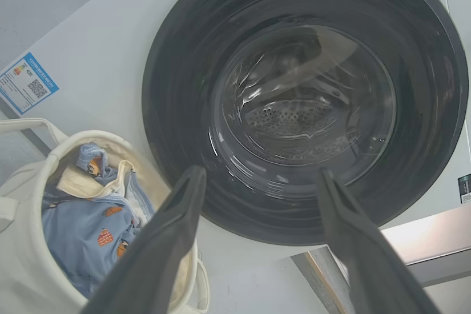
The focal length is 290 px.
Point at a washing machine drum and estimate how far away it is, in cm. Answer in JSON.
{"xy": [306, 69], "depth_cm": 46.0}
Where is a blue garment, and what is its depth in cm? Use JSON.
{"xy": [93, 225], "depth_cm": 38.6}
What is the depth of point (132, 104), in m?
0.47
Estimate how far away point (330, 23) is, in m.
0.39
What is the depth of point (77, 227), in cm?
37.1
